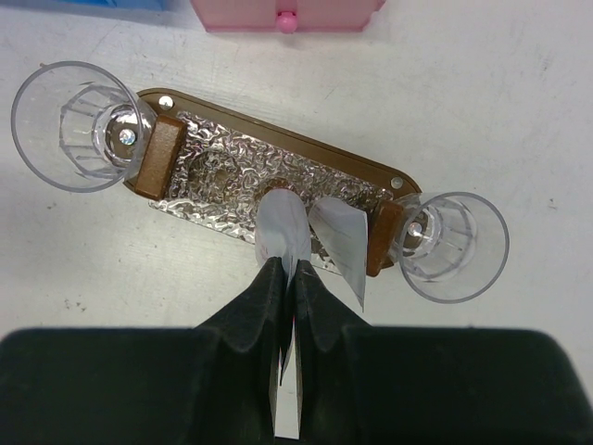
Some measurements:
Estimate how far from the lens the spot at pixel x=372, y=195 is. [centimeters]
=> around 27.8cm
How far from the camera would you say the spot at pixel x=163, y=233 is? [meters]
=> around 0.364m
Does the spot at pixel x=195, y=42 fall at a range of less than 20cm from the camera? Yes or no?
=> no
